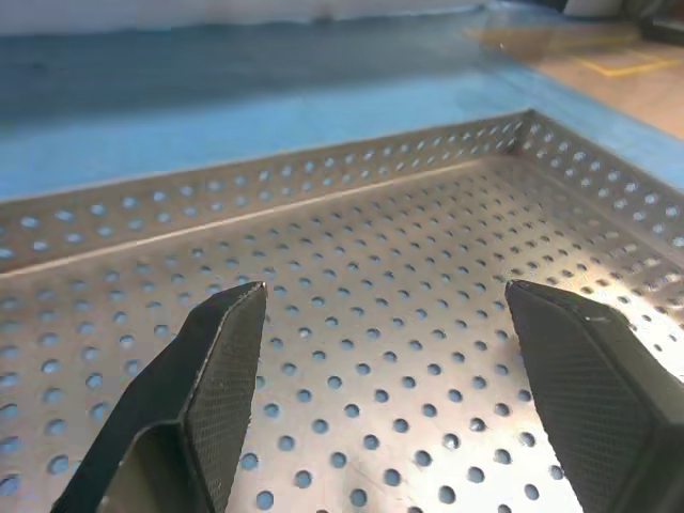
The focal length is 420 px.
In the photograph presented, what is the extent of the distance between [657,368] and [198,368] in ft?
0.23

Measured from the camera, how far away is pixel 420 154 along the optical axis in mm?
322

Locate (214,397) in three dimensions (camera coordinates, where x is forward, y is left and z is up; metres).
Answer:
(0.067, 0.021, -0.022)

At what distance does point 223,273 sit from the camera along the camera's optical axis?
236 millimetres

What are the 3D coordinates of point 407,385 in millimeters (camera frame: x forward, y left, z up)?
(196, -30, -59)

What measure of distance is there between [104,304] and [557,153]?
12.99 inches

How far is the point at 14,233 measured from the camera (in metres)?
0.21

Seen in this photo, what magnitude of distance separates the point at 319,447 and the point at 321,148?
180 mm

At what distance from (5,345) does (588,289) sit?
0.31m

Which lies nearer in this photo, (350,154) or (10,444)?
(10,444)

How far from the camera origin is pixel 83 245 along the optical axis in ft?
0.75

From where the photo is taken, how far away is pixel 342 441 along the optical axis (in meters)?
0.17

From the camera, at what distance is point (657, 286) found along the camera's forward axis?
26.5cm

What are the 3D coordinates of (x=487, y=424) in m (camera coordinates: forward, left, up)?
(0.183, -0.063, -0.072)

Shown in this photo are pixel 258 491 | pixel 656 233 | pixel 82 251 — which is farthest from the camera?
pixel 656 233

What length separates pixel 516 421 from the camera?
0.608 feet

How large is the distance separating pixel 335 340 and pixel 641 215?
0.777 ft

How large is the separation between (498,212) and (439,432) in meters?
0.19

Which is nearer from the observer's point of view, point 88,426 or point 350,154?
point 88,426

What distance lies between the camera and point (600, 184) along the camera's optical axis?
30.9 centimetres

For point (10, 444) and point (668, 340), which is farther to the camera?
point (668, 340)

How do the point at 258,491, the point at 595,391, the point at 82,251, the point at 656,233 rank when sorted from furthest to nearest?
1. the point at 656,233
2. the point at 82,251
3. the point at 258,491
4. the point at 595,391

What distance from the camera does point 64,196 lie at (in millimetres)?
211
